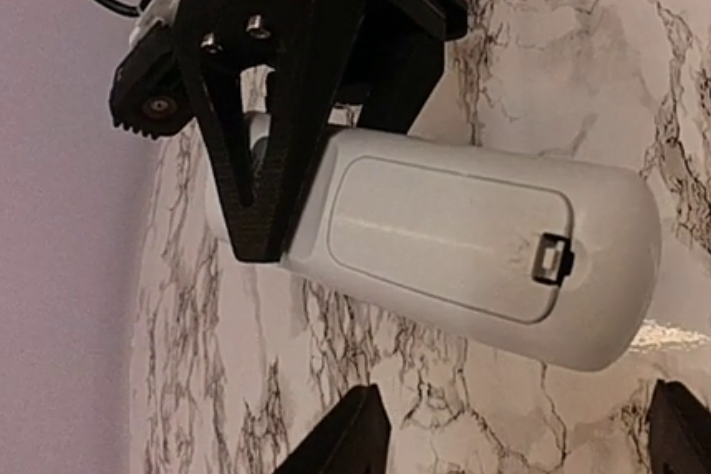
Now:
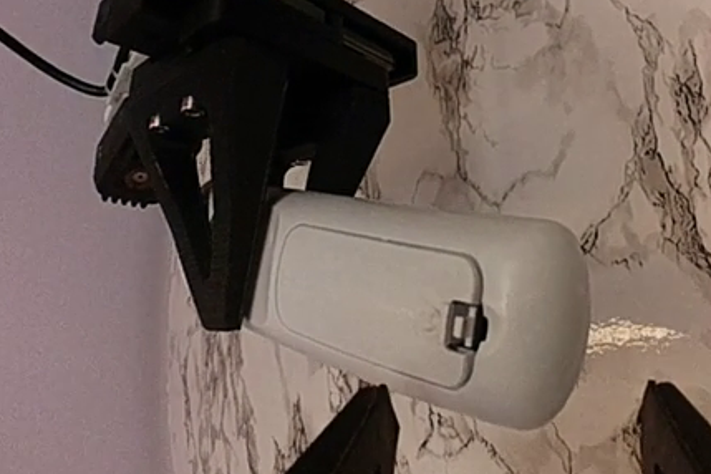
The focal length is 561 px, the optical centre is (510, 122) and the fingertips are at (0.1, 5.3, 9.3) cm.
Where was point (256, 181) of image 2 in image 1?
[320, 108]
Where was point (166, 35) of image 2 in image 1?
out of view
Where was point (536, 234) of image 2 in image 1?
[621, 180]
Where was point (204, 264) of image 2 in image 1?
[245, 192]
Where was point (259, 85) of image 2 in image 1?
[336, 9]
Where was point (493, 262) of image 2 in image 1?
[582, 201]
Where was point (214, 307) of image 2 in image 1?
[255, 236]
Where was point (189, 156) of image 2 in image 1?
[234, 83]
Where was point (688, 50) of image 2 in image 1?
out of view
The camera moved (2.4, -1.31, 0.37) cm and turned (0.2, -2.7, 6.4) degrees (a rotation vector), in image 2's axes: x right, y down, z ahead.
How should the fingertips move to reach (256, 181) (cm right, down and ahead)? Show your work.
Match in image 1: (320, 108)
Lens distortion: too large to triangulate
Depth by eye ≈ 13.5 cm
Right of the camera ≈ -6.6 cm
Down from the camera ≈ 1.5 cm
From the fingertips = (right, down, depth) - fingertips = (-6.6, 1.5, 13.5) - (0.1, 5.3, 9.3) = (-6.7, -3.8, 4.2) cm
Would closing now pinch that exact spot? no
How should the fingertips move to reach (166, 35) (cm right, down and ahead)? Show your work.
Match in image 1: out of view, so can't triangulate
Depth by eye ≈ 13.8 cm
Right of the camera ≈ -9.8 cm
Down from the camera ≈ -2.5 cm
From the fingertips = (right, down, depth) - fingertips = (-9.8, -2.5, 13.8) - (0.1, 5.3, 9.3) = (-9.9, -7.8, 4.5) cm
Would closing now pinch that exact spot? no
